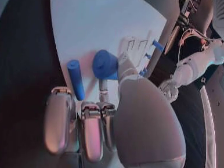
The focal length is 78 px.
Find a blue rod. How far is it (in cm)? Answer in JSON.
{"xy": [75, 78], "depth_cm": 8.0}
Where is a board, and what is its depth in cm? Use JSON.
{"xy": [94, 12], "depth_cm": 6.7}
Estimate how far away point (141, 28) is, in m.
0.16
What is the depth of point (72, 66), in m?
0.07
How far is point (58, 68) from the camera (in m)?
0.07
